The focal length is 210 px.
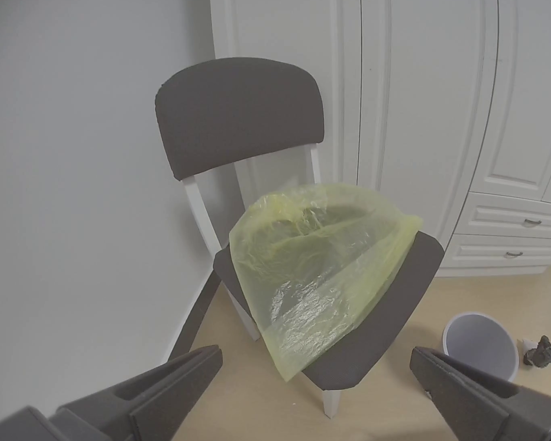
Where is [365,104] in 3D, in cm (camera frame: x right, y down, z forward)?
(22.9, -32.3, 50.1)

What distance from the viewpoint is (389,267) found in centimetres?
29.0

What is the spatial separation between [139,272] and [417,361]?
2.227 feet

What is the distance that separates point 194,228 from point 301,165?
1.592 feet

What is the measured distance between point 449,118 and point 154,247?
0.959 meters

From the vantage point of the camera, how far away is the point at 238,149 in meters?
0.422

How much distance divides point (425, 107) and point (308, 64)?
336mm

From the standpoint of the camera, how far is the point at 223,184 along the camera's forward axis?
99.3 centimetres

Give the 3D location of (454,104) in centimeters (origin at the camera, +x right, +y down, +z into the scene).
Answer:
(47.5, -34.9, 41.6)

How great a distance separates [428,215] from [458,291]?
0.420 metres

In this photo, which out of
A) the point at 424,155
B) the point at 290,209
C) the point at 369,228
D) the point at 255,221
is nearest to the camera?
the point at 369,228

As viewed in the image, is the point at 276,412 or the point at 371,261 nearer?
the point at 371,261

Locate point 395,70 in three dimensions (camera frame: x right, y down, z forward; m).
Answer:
(0.290, -0.407, 0.429)

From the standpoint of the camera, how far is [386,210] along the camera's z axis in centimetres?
41.5

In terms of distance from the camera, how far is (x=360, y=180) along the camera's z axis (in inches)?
24.48

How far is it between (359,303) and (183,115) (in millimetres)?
406

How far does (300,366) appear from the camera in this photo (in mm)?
205

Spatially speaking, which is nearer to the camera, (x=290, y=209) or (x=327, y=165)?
(x=290, y=209)

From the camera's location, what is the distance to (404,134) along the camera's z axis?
50.9 cm

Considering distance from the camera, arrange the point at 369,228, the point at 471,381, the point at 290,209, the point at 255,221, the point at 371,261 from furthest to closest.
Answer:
1. the point at 290,209
2. the point at 255,221
3. the point at 369,228
4. the point at 371,261
5. the point at 471,381

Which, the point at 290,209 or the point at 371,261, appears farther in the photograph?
the point at 290,209

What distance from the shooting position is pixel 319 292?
25.7cm

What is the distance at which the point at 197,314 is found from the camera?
0.789m
